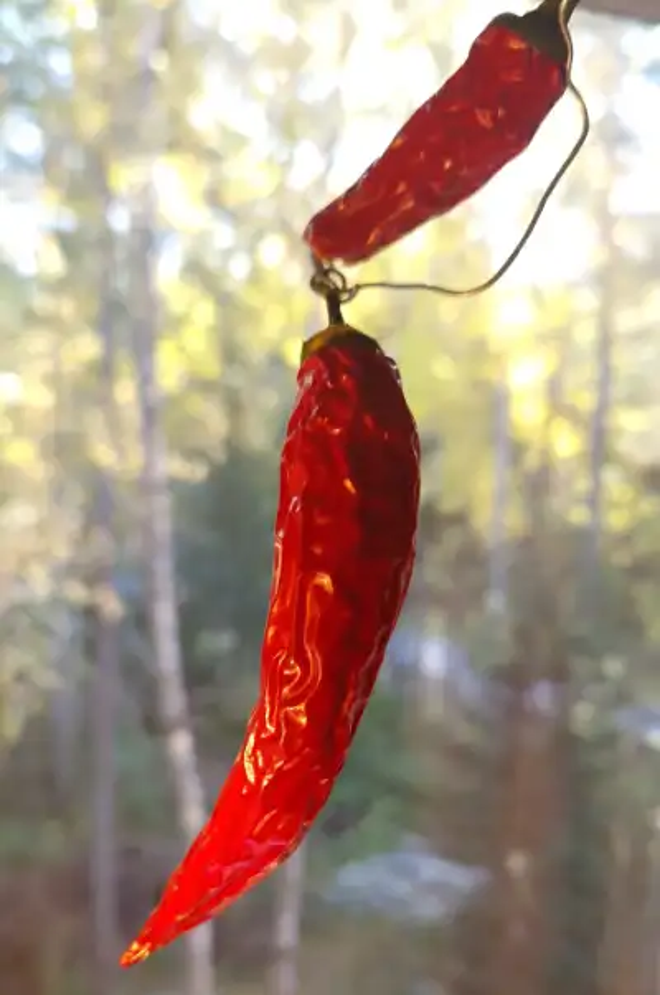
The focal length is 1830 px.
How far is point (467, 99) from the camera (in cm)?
23.9
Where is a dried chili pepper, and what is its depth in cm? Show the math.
Position in the image: (311, 621)
Edges: (142, 957), (380, 348)
Apparent span = √((380 − 142)² + (957 − 348)²) = 654 px
Actual span ≈ 9.0 cm
Distance = focal length × actual span / apparent span = 1830 × 9.0 / 654 = 25.2 cm
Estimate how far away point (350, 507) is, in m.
0.249
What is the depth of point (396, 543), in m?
0.250
